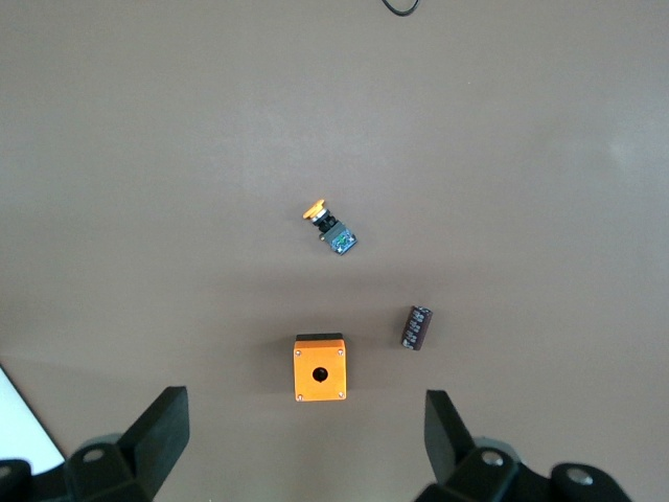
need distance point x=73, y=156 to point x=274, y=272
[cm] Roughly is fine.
33 cm

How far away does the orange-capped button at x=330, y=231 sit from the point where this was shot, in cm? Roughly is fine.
57 cm

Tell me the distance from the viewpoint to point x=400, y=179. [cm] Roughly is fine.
59 cm

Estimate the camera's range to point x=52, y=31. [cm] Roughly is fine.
55 cm

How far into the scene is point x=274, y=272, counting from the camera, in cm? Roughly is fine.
60 cm

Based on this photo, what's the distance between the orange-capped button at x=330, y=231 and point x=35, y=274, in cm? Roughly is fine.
44 cm

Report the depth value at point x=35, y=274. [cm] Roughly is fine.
59 cm

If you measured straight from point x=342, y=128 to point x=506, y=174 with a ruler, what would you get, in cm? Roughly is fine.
25 cm

